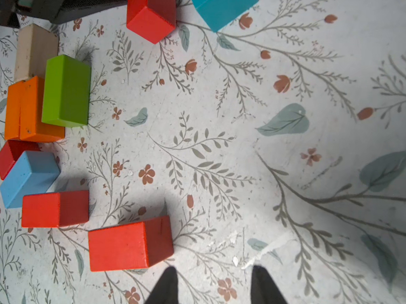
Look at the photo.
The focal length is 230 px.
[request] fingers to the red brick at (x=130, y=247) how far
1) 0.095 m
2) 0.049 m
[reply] 1) 0.095 m
